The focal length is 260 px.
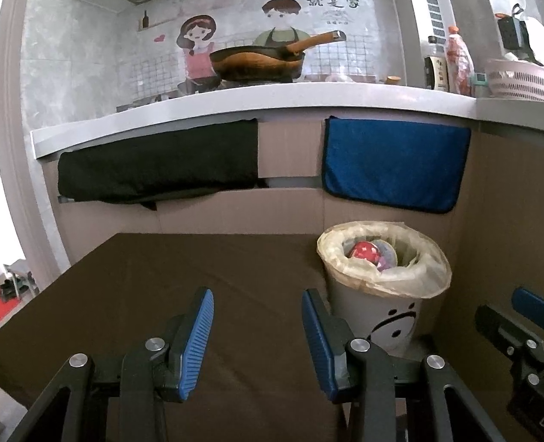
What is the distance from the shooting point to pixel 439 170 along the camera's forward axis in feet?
1.742

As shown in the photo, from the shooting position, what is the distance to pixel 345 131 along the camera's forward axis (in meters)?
0.537

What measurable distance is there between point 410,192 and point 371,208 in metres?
0.107

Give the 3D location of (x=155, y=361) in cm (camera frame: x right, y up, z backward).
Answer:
(-3.5, -4.3, -6.6)

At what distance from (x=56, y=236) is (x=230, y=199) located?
0.723 metres

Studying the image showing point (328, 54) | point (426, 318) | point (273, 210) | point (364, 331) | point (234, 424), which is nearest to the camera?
point (234, 424)

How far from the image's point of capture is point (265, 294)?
0.425 meters

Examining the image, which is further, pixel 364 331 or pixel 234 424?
pixel 364 331

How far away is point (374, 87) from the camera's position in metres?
0.473

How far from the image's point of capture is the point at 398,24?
826 millimetres

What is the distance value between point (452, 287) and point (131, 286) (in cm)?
83.6

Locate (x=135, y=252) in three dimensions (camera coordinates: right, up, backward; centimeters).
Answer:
(-32.9, -7.7, -57.5)

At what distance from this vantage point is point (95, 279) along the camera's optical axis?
1.500 feet

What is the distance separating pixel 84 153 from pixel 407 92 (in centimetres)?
86.1

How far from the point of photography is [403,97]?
471 mm

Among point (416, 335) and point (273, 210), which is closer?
point (273, 210)

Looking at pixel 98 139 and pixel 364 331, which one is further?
pixel 98 139

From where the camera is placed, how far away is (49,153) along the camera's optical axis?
24.65 inches

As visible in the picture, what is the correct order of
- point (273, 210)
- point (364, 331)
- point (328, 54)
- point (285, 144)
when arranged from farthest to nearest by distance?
point (328, 54)
point (273, 210)
point (285, 144)
point (364, 331)

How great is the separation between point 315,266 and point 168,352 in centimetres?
44.8

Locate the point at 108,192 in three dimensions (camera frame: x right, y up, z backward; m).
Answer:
(-0.450, 0.082, -0.627)

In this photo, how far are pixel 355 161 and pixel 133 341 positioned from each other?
549mm

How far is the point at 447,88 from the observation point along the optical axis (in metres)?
0.676
